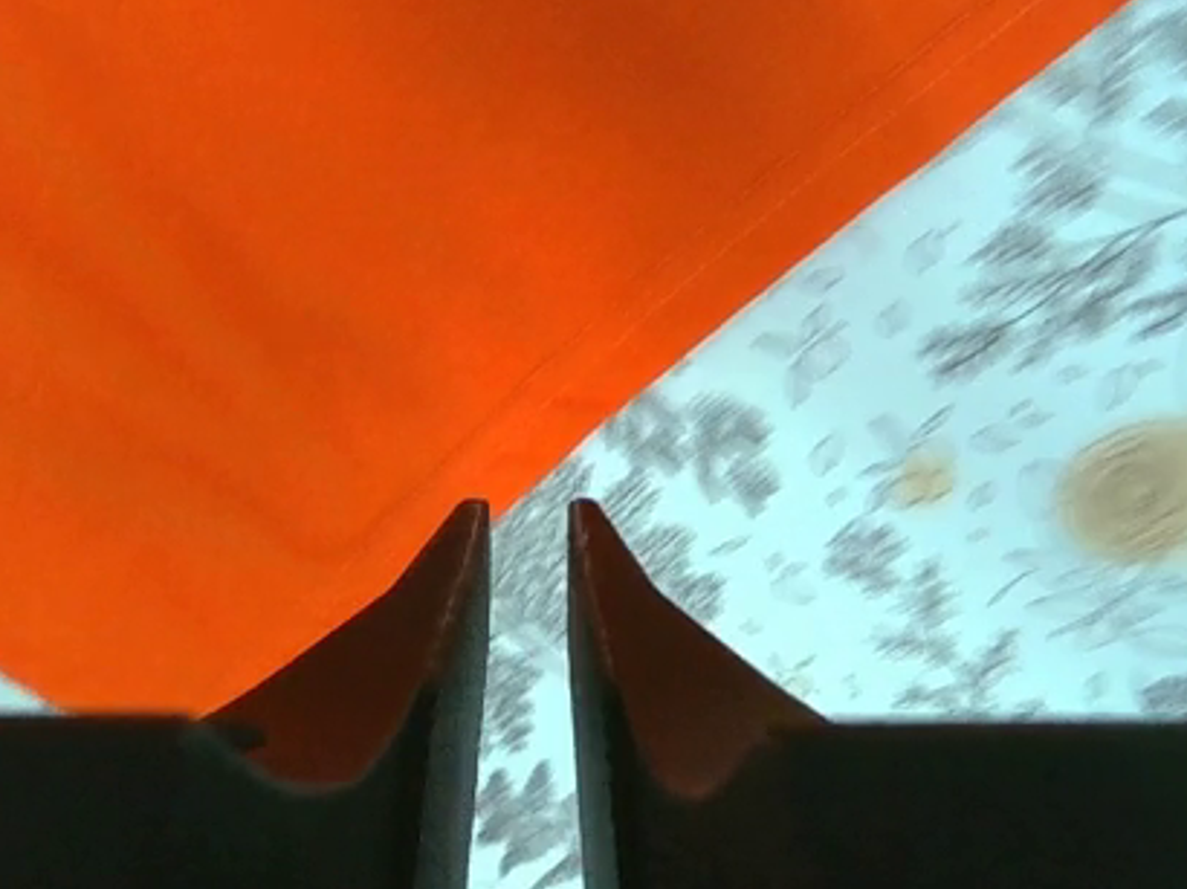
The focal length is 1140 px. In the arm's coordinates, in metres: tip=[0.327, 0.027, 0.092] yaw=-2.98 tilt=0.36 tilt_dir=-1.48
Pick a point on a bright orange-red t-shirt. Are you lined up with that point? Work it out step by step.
Bright orange-red t-shirt: at (198, 111)
Where the gripper would land: (519, 263)
Offset right in the picture ≈ -0.059 m
Offset up in the picture ≈ 0.032 m
Picture right, in the arm's axes = (cos(yaw), sin(yaw)) = (cos(-2.98), sin(-2.98)) = (-0.987, -0.161)
Picture up, in the arm's axes = (-sin(yaw), cos(yaw)) = (0.161, -0.987)
Move = offset right * picture right + offset up * picture up = -0.059 * (-0.987, -0.161) + 0.032 * (0.161, -0.987) = (0.063, -0.022) m
Target = tip + move = (0.327, 0.027) + (0.063, -0.022) = (0.390, 0.005) m
Length of the move = sqrt(0.063^2 + (-0.022)^2) = 0.067 m
Lined up (within 0.02 m)? 0.067 >= 0.02, so no
